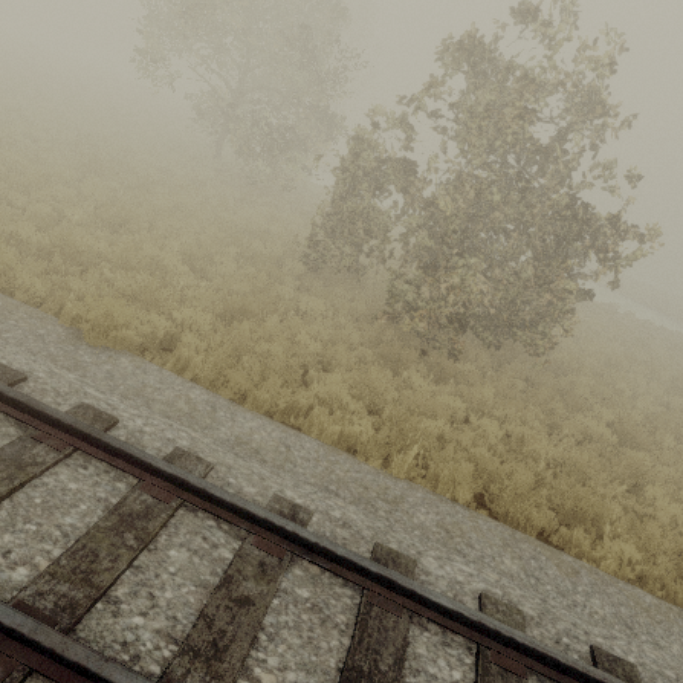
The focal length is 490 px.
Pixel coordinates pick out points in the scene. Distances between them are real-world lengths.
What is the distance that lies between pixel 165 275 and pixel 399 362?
4927 millimetres

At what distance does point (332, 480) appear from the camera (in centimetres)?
536

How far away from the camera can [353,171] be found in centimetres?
1164

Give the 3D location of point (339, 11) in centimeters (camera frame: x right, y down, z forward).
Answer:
(-4, -1282, 1907)

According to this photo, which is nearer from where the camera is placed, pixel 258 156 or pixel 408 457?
pixel 408 457

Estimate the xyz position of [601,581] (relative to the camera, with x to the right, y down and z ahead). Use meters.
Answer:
(2.92, 2.70, 5.40)

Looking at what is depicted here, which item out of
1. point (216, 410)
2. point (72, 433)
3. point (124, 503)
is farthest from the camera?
point (216, 410)

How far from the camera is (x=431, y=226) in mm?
11537

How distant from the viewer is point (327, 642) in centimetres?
351

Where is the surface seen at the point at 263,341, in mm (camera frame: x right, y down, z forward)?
(-1314, 3, 8328)

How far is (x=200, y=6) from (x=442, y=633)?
1954cm

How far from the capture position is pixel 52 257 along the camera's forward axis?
8.80 m

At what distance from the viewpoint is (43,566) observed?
3336mm

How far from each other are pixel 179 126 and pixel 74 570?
1288 inches

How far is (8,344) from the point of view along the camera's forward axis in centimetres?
552

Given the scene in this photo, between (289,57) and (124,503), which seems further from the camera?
(289,57)

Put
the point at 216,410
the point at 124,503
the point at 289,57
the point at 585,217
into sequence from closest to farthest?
the point at 124,503, the point at 216,410, the point at 585,217, the point at 289,57

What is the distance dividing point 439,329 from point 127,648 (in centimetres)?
983

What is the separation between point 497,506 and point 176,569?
4.47 m

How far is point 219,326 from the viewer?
8633 millimetres

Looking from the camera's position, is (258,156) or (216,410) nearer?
(216,410)

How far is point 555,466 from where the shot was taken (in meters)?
8.50
